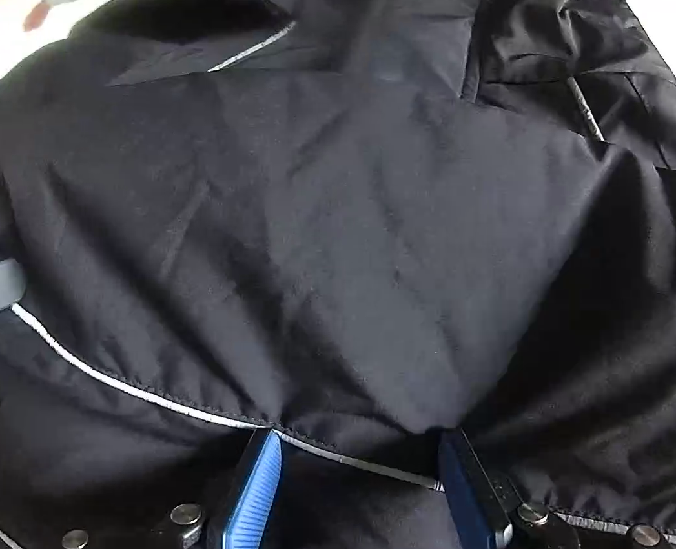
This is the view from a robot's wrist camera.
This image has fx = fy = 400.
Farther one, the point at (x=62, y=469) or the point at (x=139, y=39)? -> the point at (x=139, y=39)
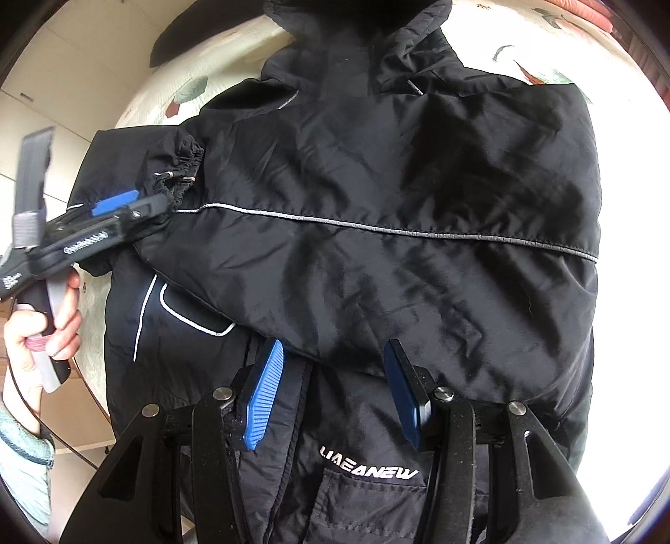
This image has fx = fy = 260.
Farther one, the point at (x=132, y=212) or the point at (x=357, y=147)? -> the point at (x=357, y=147)
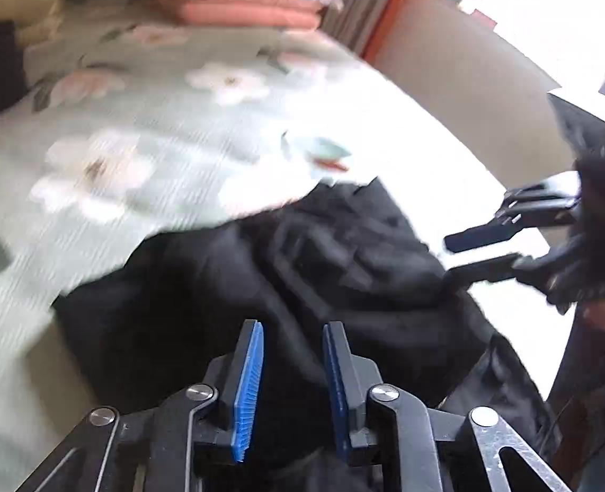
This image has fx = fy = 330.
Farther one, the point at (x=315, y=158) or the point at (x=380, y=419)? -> the point at (x=315, y=158)
